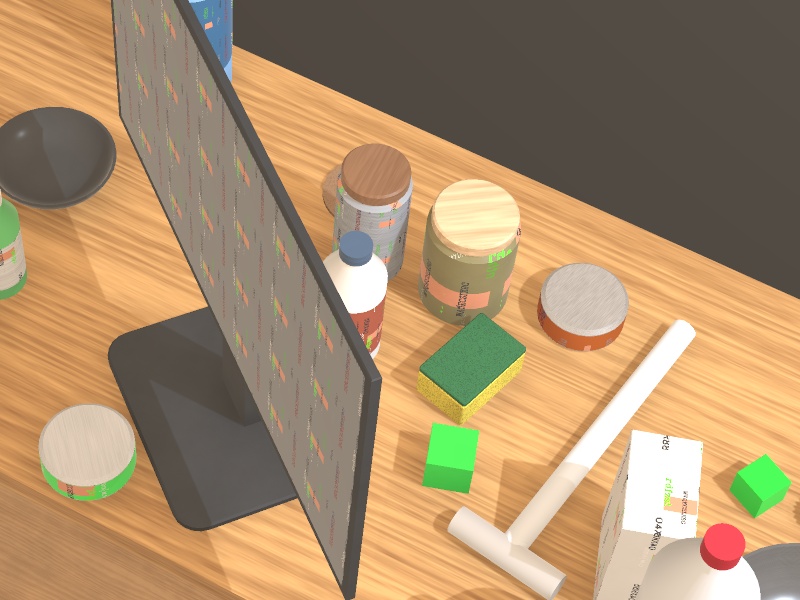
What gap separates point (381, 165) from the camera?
1.755 meters

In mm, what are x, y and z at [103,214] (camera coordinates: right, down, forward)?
(-292, -84, 1877)

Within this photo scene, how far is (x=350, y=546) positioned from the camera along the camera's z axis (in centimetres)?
145.4

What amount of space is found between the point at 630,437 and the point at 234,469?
36.3 cm

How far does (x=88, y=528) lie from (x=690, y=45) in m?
0.872

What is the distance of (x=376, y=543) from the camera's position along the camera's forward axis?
169.5cm

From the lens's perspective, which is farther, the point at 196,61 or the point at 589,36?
the point at 589,36

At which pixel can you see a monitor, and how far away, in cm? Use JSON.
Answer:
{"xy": [250, 304], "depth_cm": 151.6}

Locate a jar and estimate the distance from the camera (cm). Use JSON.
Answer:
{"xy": [375, 201], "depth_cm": 173.8}

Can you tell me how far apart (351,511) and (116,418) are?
367mm

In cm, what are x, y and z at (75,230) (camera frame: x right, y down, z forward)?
(-31.7, -6.8, 186.3)

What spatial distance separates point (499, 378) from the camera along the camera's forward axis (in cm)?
176.8

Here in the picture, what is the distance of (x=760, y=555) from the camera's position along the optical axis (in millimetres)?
1673

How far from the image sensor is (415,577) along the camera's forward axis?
5.507 feet

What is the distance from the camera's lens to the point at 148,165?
1731 mm

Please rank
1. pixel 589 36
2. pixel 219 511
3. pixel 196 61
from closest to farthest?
pixel 196 61 → pixel 219 511 → pixel 589 36

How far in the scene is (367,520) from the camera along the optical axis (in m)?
1.707

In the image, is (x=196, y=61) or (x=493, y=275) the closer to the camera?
(x=196, y=61)

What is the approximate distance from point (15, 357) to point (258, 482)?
0.265 m
